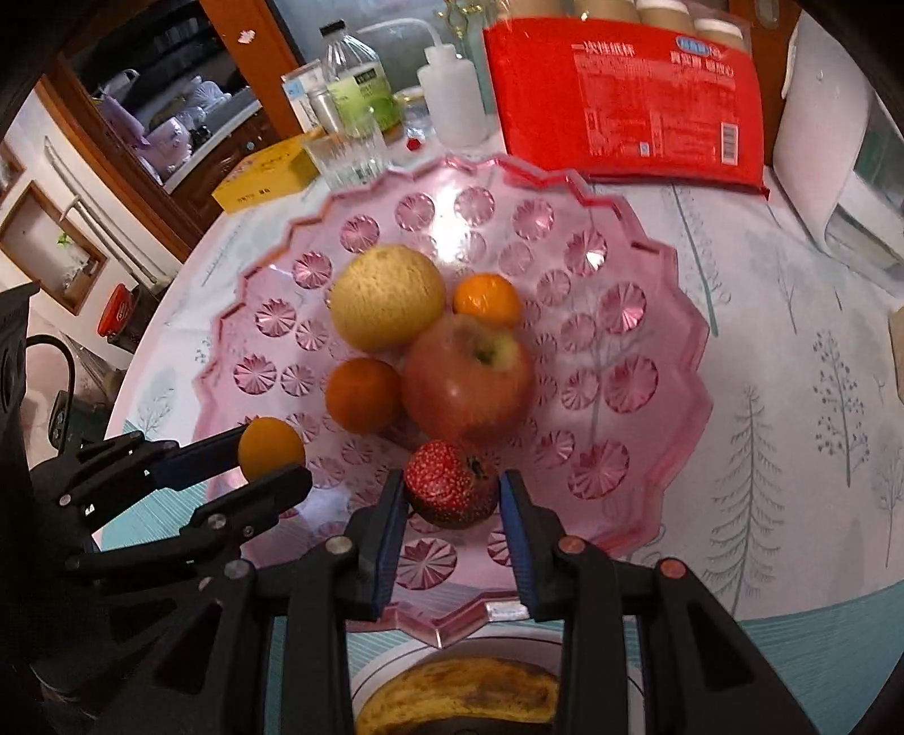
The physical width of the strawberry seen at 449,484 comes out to 0.03 metres.
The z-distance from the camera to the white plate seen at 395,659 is 0.15 metres.
